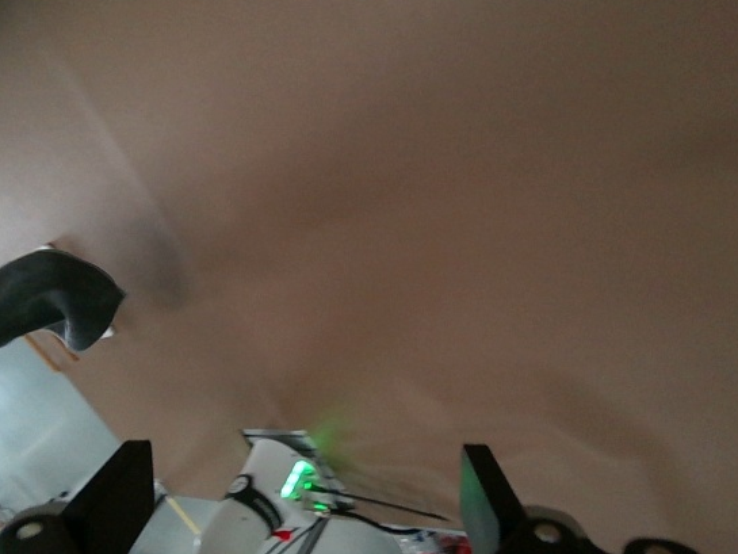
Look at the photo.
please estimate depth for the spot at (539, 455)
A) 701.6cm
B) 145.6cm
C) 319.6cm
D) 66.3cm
D
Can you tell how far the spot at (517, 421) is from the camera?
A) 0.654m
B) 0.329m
A
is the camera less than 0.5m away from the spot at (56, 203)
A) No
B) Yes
A
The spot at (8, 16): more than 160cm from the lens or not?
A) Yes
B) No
B
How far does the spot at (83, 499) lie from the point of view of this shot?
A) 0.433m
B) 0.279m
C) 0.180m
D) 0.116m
D
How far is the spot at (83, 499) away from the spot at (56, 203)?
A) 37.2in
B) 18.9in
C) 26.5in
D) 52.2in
A
